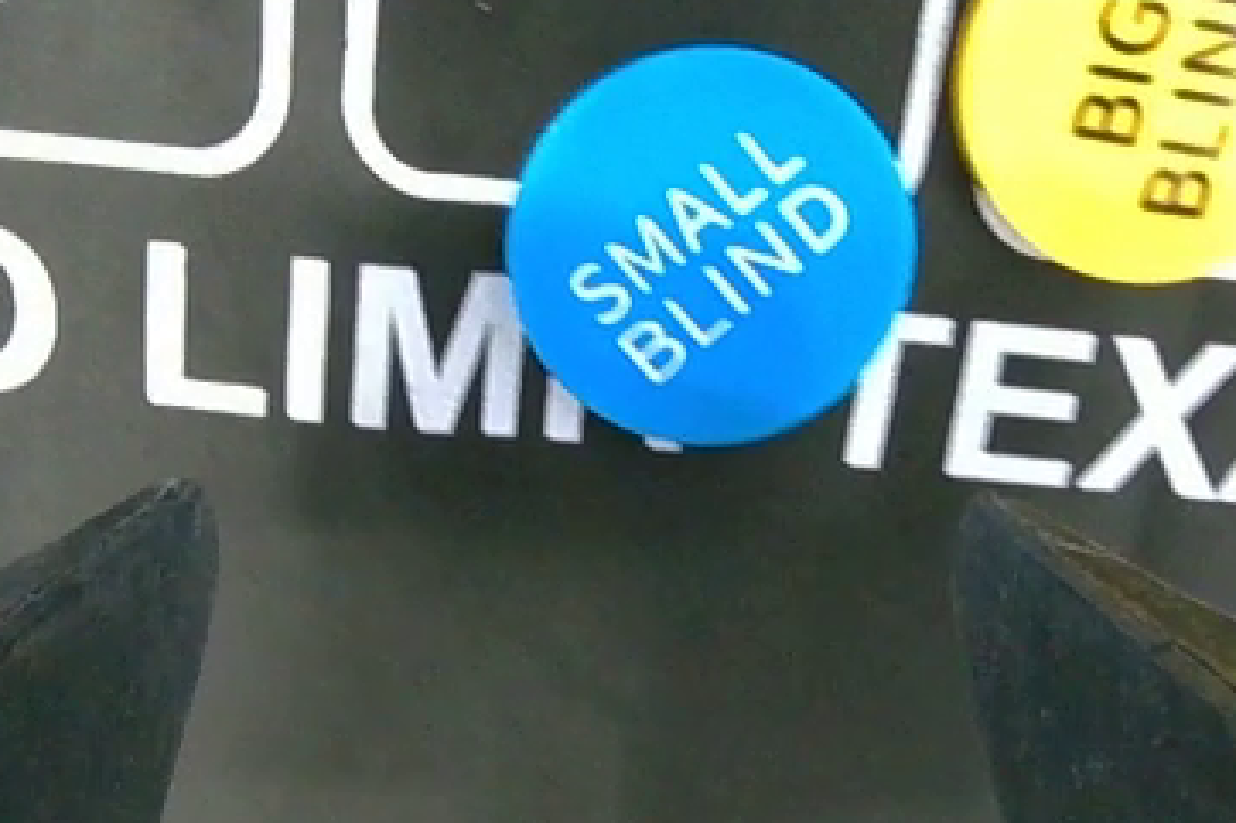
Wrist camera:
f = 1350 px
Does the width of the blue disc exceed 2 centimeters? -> Yes.
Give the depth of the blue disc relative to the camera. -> Around 16.5 centimeters.
